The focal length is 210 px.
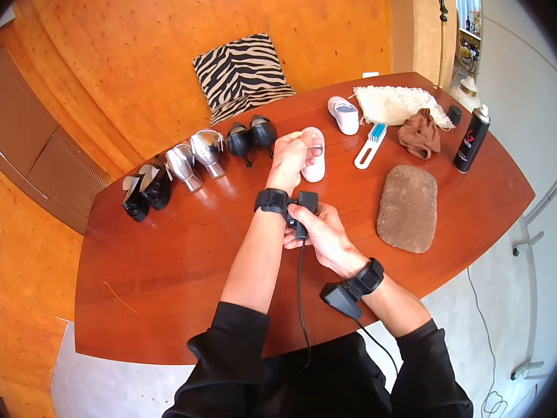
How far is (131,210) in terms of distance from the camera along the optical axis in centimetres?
52.9

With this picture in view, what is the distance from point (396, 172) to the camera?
1.364 feet

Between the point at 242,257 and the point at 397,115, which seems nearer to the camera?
the point at 242,257

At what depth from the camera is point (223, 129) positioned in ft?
2.153

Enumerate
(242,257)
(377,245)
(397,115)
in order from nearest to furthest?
(242,257)
(377,245)
(397,115)

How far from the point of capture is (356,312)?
0.270m

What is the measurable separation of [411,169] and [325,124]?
0.938 ft

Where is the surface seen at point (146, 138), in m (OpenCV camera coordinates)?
(-1.253, -0.684, 1.690)

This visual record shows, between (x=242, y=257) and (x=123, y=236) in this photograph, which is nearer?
(x=242, y=257)

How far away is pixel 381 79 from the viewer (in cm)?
63.1

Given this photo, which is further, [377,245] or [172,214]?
[172,214]

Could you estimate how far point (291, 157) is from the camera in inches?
12.34

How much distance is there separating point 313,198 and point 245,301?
0.569 ft

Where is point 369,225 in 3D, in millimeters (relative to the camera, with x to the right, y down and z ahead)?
(183, 33, 402)

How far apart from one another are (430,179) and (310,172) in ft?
0.931

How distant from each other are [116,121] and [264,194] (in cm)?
201.6

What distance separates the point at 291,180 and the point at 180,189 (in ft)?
1.467

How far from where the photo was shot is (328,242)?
273 millimetres

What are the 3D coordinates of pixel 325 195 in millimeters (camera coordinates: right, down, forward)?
(105, -29, 465)

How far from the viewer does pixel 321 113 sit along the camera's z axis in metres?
0.603

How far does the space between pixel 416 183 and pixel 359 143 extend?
19.7cm

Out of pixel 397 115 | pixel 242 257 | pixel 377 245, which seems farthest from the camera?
pixel 397 115

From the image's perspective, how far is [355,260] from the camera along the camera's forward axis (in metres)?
0.269
